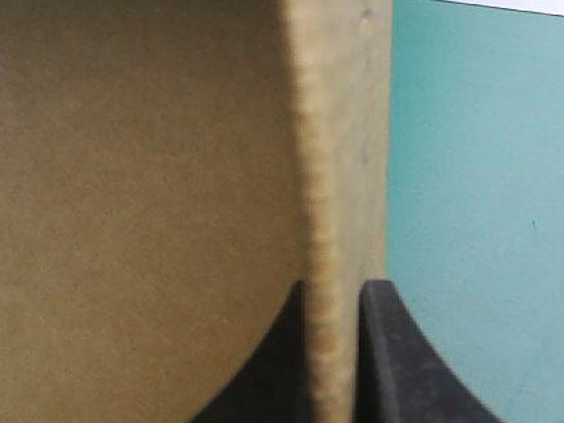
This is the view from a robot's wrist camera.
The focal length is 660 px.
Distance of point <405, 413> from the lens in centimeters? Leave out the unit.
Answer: 7.8
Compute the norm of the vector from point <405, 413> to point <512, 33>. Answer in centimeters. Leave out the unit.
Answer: 56.3
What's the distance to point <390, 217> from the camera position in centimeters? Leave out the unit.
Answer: 51.7
